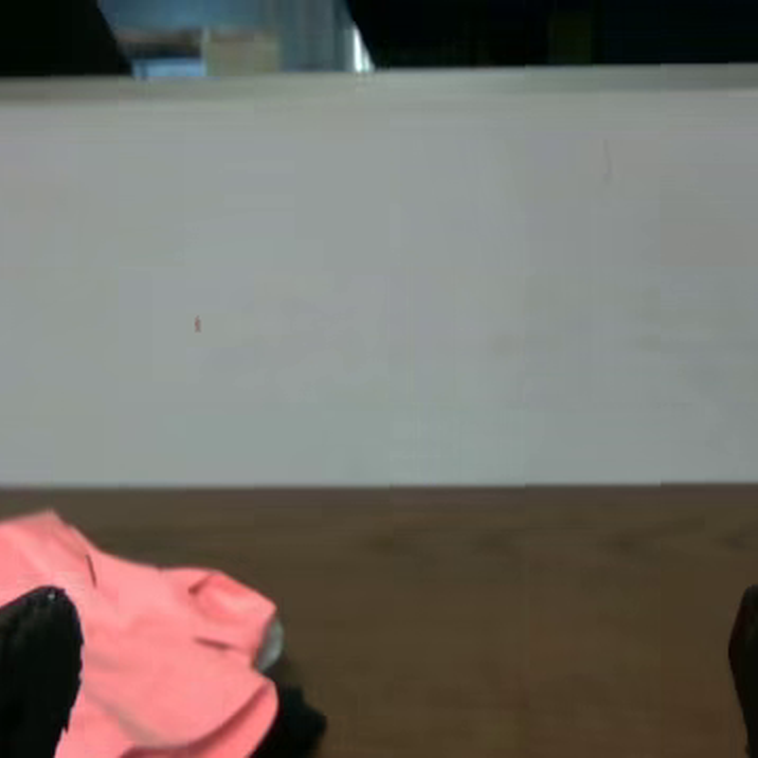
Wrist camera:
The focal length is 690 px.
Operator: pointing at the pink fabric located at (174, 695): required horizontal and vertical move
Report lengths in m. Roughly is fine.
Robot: left by 0.09, down by 0.17
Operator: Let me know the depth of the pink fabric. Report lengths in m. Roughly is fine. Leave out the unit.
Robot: 0.29
